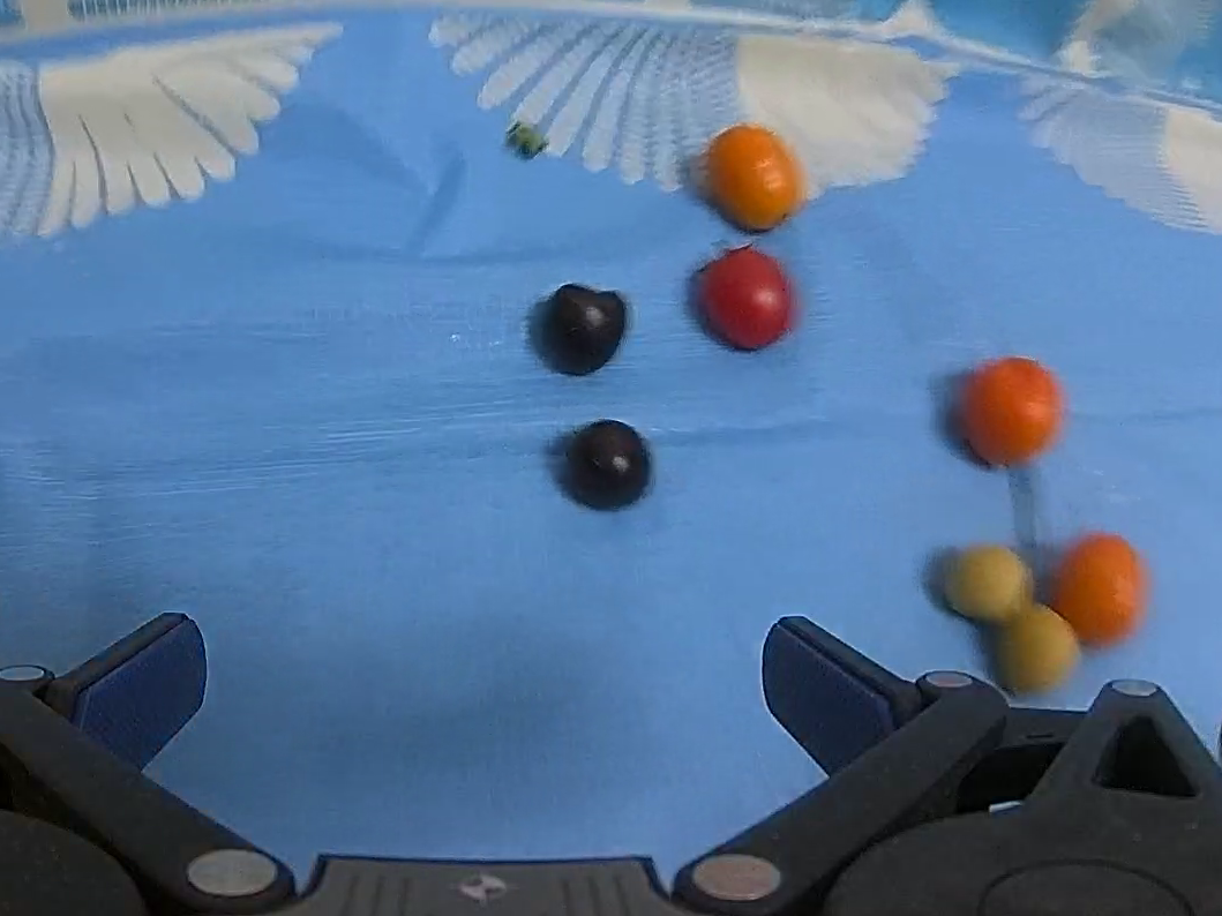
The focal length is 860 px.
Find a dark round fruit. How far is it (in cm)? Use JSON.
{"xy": [605, 459], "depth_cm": 23.5}
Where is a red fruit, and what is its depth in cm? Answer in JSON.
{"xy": [746, 298], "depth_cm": 26.8}
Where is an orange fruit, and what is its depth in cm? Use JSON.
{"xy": [752, 173], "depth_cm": 29.2}
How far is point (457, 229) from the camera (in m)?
0.29
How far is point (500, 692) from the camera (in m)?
0.21
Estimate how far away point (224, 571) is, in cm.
22.5
